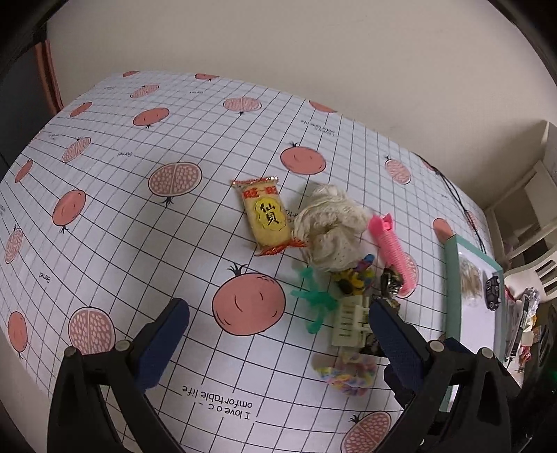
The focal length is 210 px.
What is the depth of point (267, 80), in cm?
41.1
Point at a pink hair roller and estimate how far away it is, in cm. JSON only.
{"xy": [382, 228], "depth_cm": 23.5}
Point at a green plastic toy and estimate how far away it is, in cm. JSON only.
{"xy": [322, 301], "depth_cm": 20.1}
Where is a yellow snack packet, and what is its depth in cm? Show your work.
Position in the image: (267, 219)
Edge pixels: (248, 221), (284, 208)
Apparent size = sqrt((284 - 248)^2 + (221 - 208)^2) = 38 px
True size: about 3.8 cm
Depth = focal length * true size / apparent size = 210 * 3.8 / 38 = 21.0 cm
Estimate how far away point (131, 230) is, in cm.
19.4
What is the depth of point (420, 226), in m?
0.286
